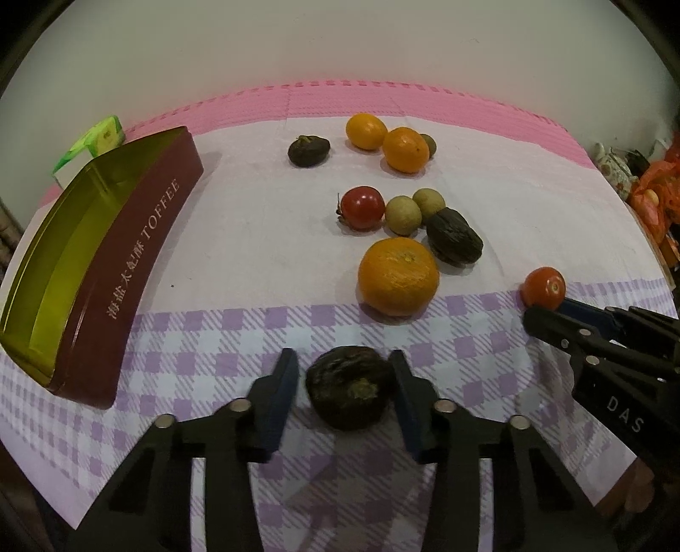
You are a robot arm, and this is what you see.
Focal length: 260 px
[request] If the red tomato @ x=362, y=206 and the dark wrinkled fruit @ x=350, y=382 were slid sideways until both sat on one line of sight from the camera, which would block the view of the other, the red tomato @ x=362, y=206 or the dark wrinkled fruit @ x=350, y=382?
[reply] The dark wrinkled fruit.
[request] If you convert top-origin pixel y to y-up coordinates using y' = height - y, which has the larger y', the dark wrinkled fruit @ x=350, y=382 or the red tomato @ x=362, y=206?
[reply] The red tomato.
